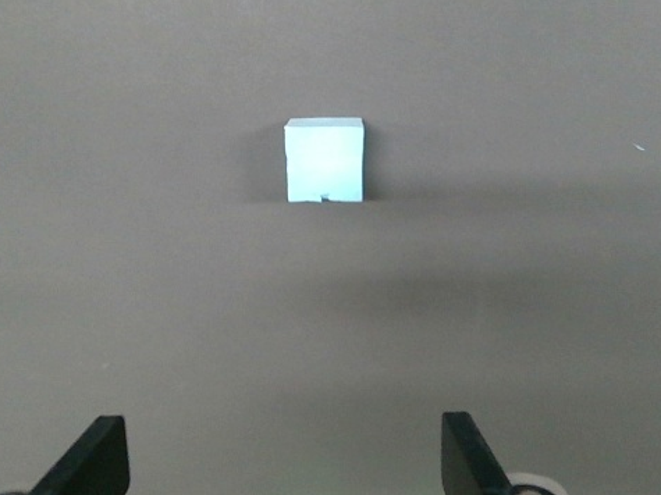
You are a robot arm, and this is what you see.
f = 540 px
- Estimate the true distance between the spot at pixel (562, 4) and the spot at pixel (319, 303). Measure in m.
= 0.331
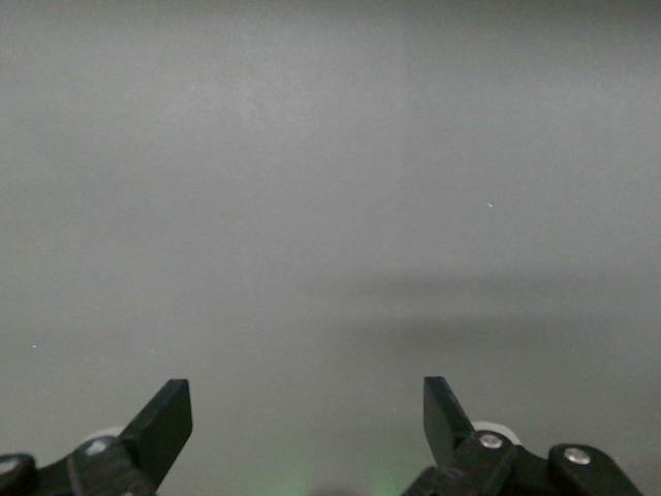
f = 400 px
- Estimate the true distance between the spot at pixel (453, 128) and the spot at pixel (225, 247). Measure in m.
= 0.359
